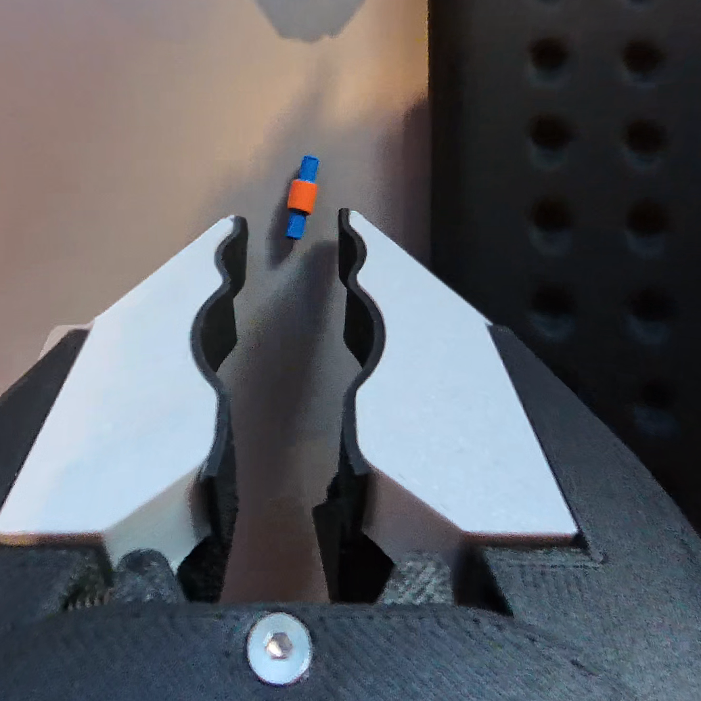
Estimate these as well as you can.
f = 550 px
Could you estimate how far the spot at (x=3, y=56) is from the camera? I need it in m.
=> That's 0.14 meters.
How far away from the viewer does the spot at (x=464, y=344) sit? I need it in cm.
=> It's 9 centimeters away.
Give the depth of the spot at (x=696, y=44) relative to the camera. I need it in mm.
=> Estimated at 140 millimeters.
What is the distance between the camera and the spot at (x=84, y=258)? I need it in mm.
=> Somewhere near 149 millimeters.
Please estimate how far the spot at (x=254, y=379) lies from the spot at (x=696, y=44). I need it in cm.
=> I get 15 centimeters.
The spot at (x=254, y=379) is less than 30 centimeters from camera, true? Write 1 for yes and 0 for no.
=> 1
